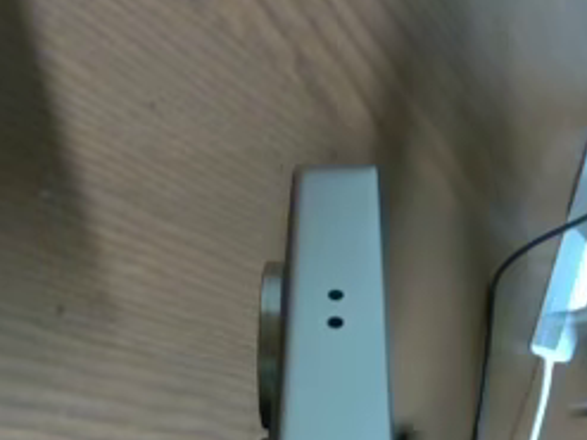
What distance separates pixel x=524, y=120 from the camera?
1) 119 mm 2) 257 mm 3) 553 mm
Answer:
3) 553 mm
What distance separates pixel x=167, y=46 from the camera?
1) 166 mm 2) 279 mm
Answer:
2) 279 mm
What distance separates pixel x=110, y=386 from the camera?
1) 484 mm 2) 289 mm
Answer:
2) 289 mm
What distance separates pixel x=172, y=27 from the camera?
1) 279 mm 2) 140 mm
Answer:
1) 279 mm
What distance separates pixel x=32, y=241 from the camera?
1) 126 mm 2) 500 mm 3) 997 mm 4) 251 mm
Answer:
4) 251 mm
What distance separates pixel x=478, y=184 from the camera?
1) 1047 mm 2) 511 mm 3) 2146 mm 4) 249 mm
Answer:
2) 511 mm
